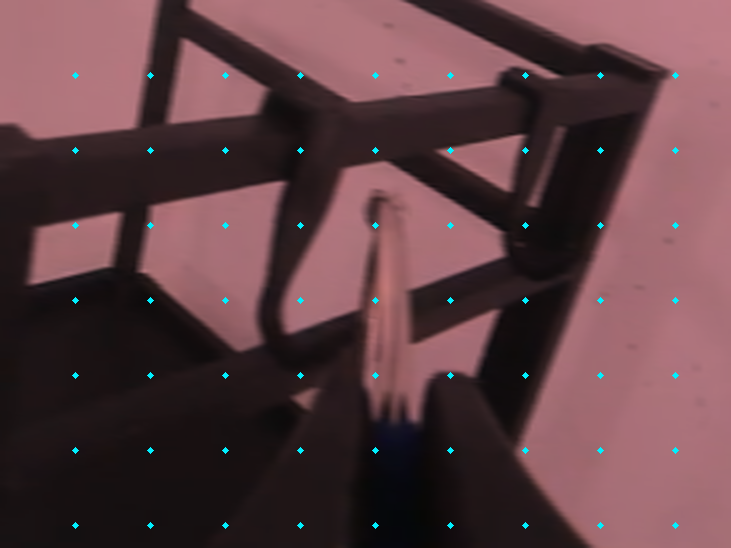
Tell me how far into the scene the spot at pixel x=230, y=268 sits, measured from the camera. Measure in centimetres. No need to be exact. 52
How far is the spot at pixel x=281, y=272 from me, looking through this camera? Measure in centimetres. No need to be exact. 20
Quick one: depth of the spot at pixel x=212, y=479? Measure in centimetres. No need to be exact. 41
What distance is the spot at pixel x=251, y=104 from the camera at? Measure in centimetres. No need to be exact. 47
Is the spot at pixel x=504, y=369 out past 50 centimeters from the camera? No.
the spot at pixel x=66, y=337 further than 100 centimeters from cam No.
